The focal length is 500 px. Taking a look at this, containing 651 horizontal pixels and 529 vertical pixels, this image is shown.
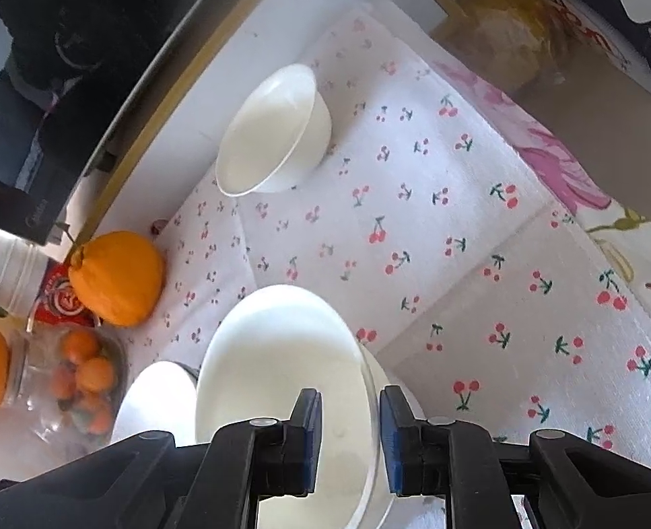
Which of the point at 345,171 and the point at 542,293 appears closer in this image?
the point at 542,293

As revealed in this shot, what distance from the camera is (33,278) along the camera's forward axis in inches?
19.71

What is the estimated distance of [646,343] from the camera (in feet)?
0.56

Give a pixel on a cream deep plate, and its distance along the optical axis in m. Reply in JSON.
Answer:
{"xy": [280, 354], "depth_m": 0.194}

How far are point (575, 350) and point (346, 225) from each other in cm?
17.7

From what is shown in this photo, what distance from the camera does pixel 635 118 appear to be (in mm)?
512

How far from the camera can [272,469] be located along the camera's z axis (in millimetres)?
89

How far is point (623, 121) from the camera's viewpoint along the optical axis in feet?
1.72

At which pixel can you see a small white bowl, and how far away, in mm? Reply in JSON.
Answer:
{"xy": [273, 132], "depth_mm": 414}

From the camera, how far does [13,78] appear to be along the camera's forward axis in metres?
0.36

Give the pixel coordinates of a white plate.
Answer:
[410, 404]

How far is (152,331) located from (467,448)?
0.45 meters

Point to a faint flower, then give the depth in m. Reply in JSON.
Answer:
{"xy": [293, 268], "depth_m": 0.355}

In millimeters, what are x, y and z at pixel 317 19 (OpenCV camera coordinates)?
(-10, -241, 455)

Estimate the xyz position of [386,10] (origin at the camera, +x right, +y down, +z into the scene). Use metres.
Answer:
(0.051, -0.220, 0.394)

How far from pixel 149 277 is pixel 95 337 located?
10.0 centimetres

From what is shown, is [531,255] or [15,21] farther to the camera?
[15,21]

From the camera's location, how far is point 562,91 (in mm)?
600

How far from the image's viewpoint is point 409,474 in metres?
0.09

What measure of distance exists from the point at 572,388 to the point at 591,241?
6.6 cm

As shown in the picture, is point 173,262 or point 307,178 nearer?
point 307,178
